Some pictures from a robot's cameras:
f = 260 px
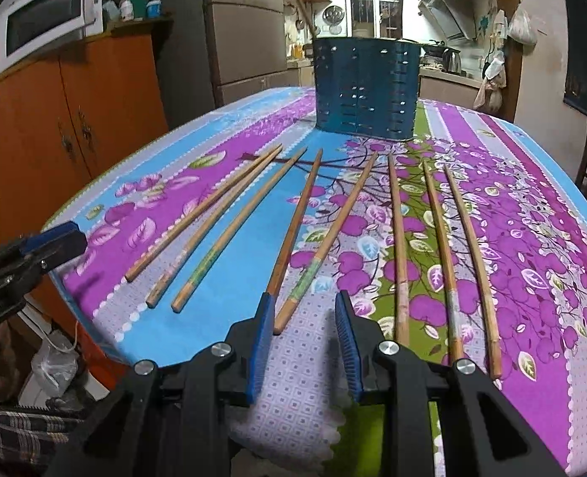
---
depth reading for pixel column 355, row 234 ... 7.1in.
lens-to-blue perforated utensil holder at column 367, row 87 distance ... 11.1in.
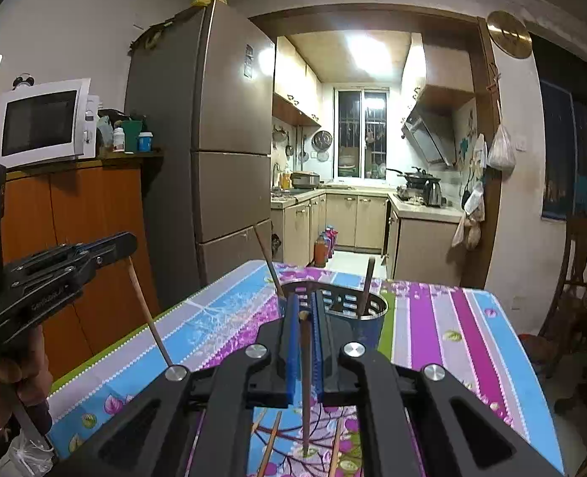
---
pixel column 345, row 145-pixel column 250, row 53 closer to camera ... Pixel column 250, row 53.
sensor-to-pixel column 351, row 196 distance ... 121.5in.
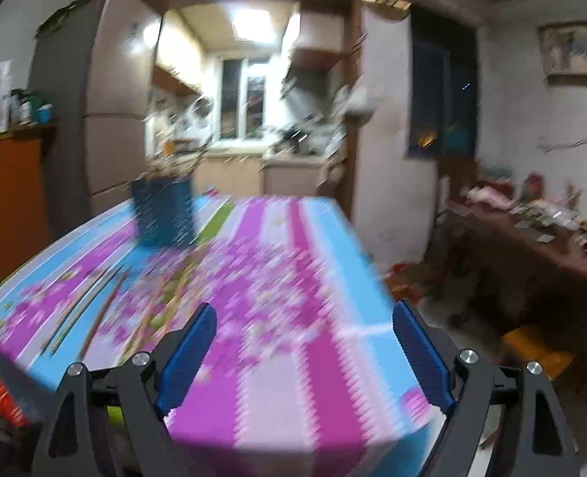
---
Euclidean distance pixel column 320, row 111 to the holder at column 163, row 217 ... 87.9in.
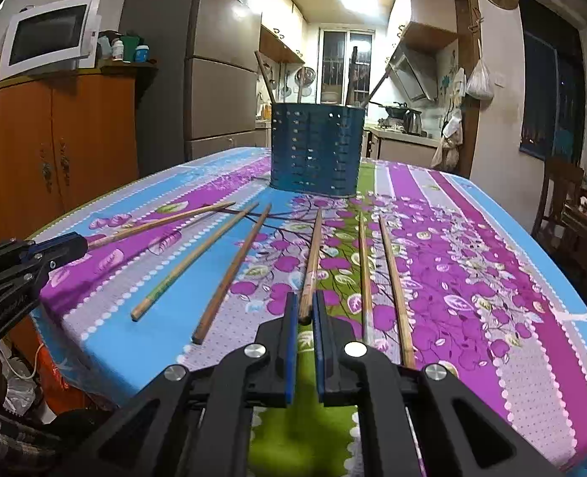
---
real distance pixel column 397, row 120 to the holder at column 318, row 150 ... 80.8in.
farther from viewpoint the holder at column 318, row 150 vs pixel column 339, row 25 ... Pixel column 339, row 25.
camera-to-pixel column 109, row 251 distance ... 9.1in.
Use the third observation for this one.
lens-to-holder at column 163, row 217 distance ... 17.5in.
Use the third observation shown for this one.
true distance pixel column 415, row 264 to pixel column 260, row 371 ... 72.8in.
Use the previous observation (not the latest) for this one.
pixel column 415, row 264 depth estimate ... 71.2in.
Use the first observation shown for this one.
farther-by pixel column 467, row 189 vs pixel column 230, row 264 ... 1.9in.
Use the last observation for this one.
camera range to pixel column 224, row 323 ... 6.4in.
